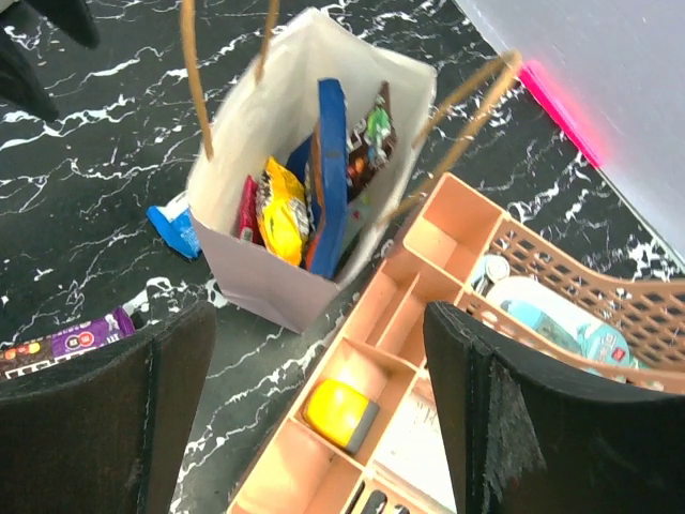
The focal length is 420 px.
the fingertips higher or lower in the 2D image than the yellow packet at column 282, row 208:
lower
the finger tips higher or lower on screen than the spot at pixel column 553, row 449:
higher
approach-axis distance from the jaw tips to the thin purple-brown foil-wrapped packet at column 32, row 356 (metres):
0.07
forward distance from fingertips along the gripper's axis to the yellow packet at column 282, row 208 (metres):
0.12
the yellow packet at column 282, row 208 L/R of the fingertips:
left
